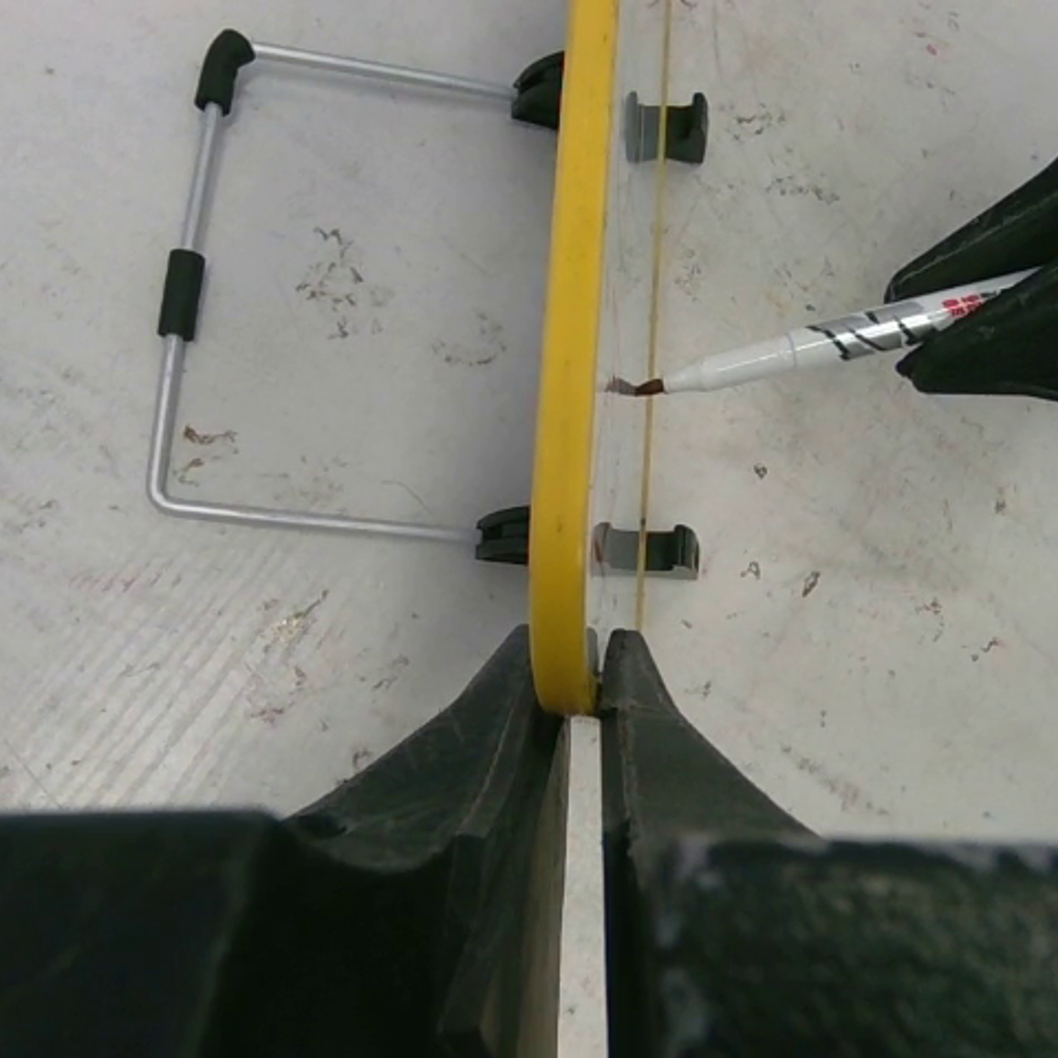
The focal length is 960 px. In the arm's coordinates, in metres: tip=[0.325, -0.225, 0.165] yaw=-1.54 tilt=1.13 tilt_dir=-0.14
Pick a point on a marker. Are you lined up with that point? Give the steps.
Marker: at (889, 329)
Going straight down, the gripper lands at: (426, 697)
Gap right in the image ≈ 0.074 m
Gap up in the image ≈ 0.074 m
Image right, in the arm's axes = (cos(yaw), sin(yaw)) = (cos(-1.54), sin(-1.54)) = (0.031, -1.000)
Image up, in the arm's axes = (-sin(yaw), cos(yaw)) = (1.000, 0.031)
Move = gap right · image right + gap up · image up = 0.074 · (0.031, -1.000) + 0.074 · (1.000, 0.031) = (0.076, -0.072) m
Goal = tip + move = (0.325, -0.225) + (0.076, -0.072) = (0.401, -0.297) m
Distance to move = √(0.076² + (-0.072)²) = 0.105 m
Lined up (within 0.02 m)? 0.105 ≥ 0.02, so no
